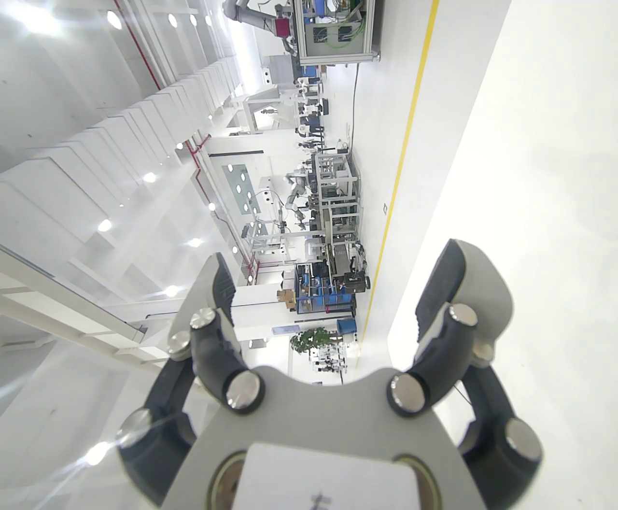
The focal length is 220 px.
From where the camera stands, is point <272, 72> or point <538, 81> closer?
point <538, 81>
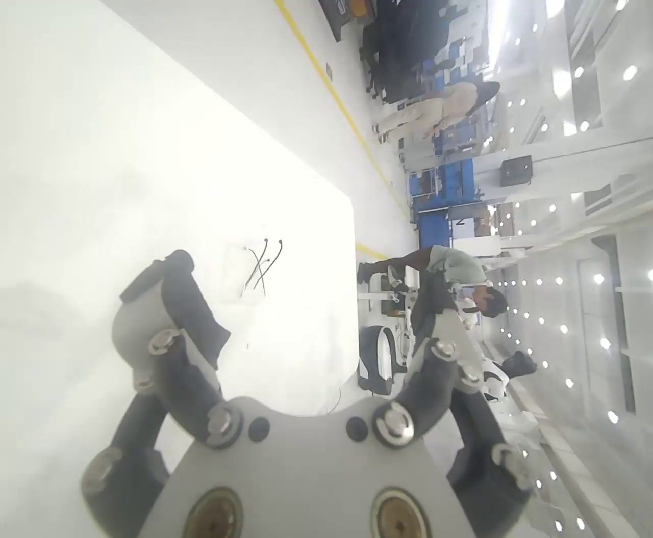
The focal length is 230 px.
From where the camera stands, is point <549, 83> or point <477, 22> closer?
point <477, 22>
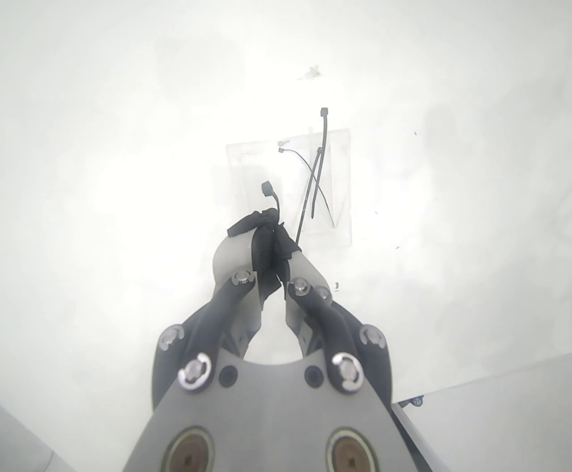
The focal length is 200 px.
From where the camera stands, is point <52, 406> or point <223, 220> closer?
point <223, 220>
